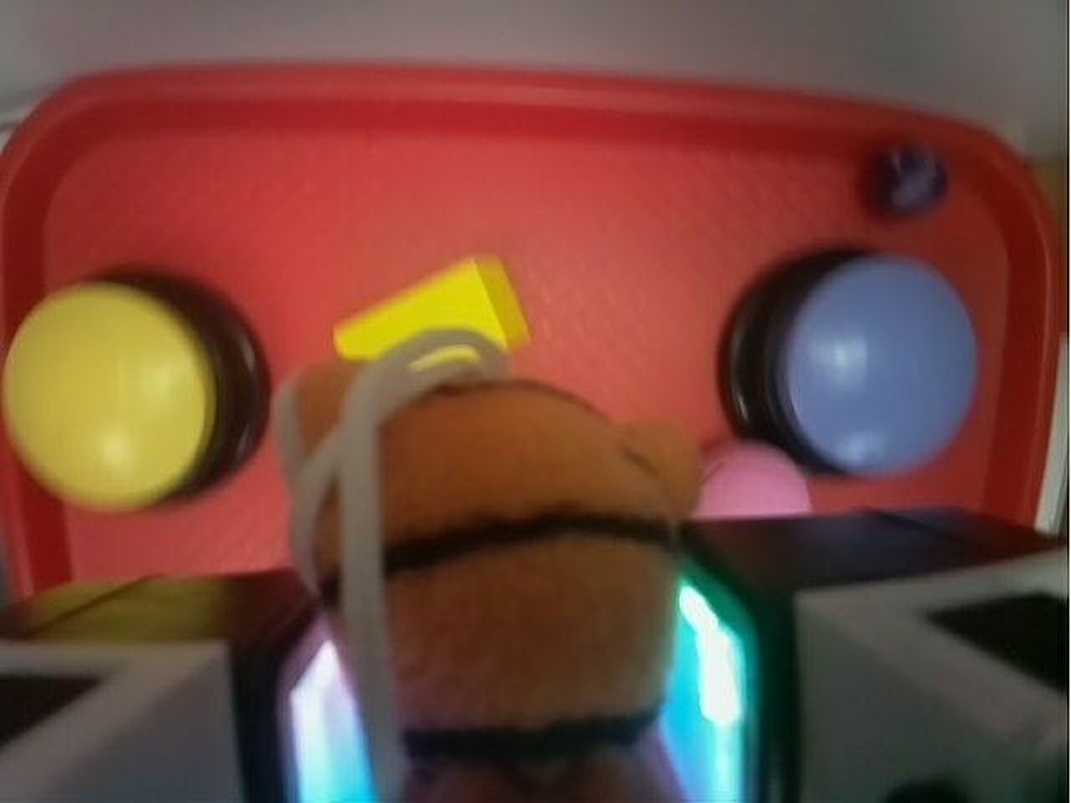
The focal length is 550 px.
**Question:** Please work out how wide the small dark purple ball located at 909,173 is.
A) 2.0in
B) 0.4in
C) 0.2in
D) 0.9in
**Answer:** D

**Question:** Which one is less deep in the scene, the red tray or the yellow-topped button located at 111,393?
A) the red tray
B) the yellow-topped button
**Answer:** B

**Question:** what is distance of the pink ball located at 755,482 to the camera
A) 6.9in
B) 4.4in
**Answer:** A

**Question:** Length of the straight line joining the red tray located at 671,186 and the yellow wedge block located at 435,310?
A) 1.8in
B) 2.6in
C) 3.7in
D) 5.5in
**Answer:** C

